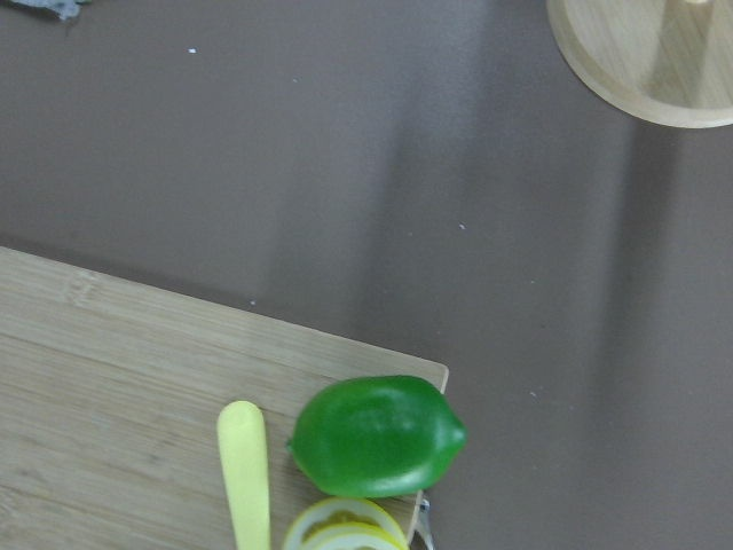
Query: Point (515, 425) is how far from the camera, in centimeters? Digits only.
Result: 26.3
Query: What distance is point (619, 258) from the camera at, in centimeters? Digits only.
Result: 27.4
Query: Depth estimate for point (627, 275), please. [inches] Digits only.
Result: 10.7
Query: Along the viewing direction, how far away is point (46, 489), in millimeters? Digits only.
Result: 249
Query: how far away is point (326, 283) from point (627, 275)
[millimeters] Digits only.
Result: 155
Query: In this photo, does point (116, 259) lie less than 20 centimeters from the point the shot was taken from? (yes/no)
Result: No
